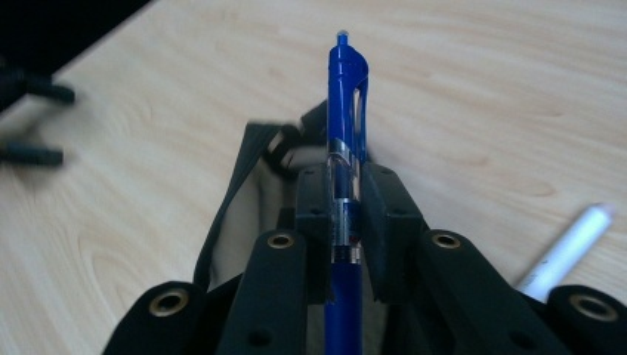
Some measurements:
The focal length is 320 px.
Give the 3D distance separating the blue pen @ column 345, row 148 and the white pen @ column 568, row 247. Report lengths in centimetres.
14.7 cm.
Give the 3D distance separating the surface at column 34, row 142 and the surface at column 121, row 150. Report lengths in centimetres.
12.4 cm.
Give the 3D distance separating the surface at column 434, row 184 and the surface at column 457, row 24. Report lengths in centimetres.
17.4 cm.
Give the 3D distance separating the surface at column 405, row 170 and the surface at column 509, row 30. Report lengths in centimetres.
17.0 cm.
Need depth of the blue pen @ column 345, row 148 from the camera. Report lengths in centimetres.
11.7 cm.
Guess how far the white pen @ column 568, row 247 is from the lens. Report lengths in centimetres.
17.3 cm.
